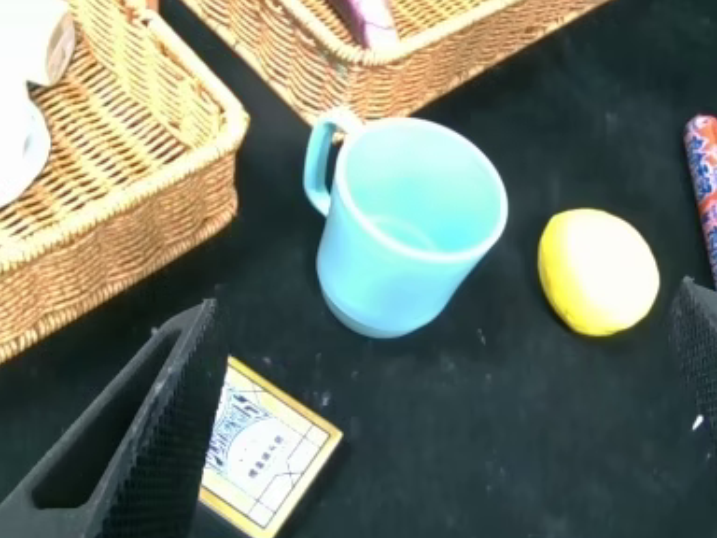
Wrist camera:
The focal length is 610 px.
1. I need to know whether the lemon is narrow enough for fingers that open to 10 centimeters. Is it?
yes
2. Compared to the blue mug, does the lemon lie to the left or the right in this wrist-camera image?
right
